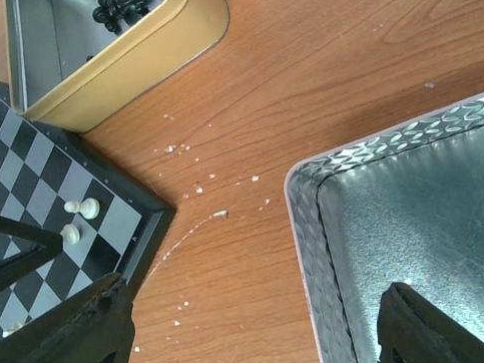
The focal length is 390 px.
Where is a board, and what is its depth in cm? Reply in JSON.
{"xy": [25, 166], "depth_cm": 35.9}
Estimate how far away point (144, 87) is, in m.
0.313
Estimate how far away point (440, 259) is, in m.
0.193
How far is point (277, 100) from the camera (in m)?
0.257
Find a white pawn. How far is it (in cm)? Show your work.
Location: (87, 209)
Edge pixels: (64, 208), (99, 208)
Size in pixels = 99 - 64 = 35 px
True size ≈ 2.5 cm
Distance = focal length × true size / size in pixels = 390 × 2.5 / 35 = 27.9 cm
